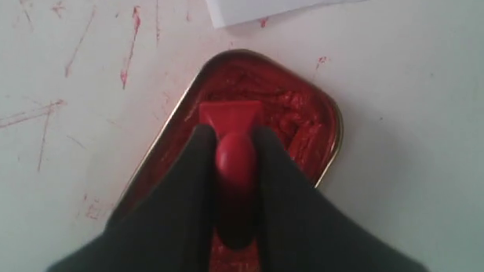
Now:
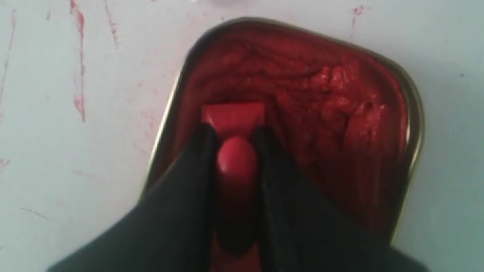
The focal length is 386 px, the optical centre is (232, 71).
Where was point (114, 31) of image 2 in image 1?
[157, 35]
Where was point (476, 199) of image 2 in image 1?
[371, 204]
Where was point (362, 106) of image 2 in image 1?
[308, 122]
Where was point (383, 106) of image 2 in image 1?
[320, 125]
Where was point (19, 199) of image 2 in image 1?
[67, 130]
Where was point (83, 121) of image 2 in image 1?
[123, 89]
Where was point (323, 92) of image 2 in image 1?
[284, 108]
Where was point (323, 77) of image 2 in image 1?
[286, 97]
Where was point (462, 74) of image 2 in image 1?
[381, 119]
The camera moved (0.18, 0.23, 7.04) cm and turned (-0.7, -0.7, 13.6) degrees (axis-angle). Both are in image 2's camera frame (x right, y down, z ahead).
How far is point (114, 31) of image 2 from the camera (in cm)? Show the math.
Match in image 1: (157, 35)
Lens distortion: small
Corrected for the turn = (157, 35) rotated by (0.7, 0.7, -13.6) degrees = (155, 48)
Disparity in x = 155 - 114 = 41 px
Pixels from centre = 155 - 232 = -77 px
Depth = (focal length * move right - pixels from centre * move ahead) / disparity = (386 * 0.18 - (-77) * 7.04) / 41 = (69.48 - (-542.08)) / 41 = 611.56 / 41 = 14.9 cm
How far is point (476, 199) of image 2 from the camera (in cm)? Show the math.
Match in image 1: (371, 204)
Lens distortion: small
Corrected for the turn = (371, 204) rotated by (0.7, 0.7, -13.6) degrees = (403, 162)
Disparity in x = 403 - 476 = -73 px
Pixels from centre = 403 - 232 = 171 px
Depth = (focal length * move right - pixels from centre * move ahead) / disparity = (386 * 0.18 - 171 * 7.04) / (-73) = (69.48 - 1203.84) / (-73) = -1134.36 / (-73) = 15.5 cm
